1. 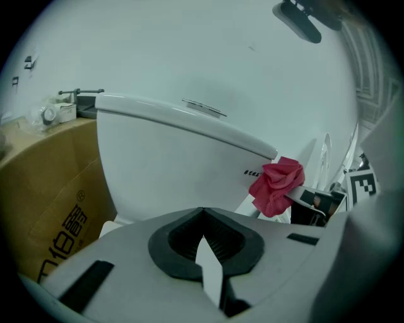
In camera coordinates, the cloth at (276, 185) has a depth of 154mm.
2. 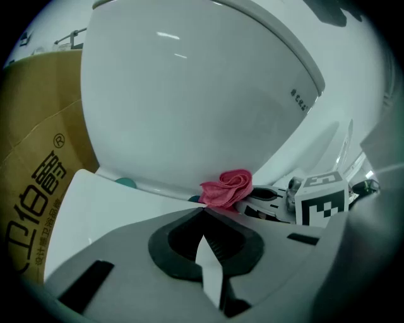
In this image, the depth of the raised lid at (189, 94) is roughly 89mm.
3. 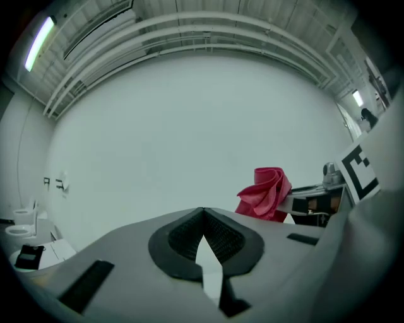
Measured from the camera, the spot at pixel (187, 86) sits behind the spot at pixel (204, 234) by 528mm.
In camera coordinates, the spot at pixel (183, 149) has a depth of 490mm.
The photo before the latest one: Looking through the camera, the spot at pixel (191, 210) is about 96mm away.
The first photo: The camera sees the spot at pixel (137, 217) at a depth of 224mm.
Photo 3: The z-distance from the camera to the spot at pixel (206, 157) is 476mm.
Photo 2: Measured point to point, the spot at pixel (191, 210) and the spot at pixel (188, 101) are 120mm apart.
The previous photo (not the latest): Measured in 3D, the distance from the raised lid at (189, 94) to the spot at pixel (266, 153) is 149mm.
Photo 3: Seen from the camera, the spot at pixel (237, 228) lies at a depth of 61mm.
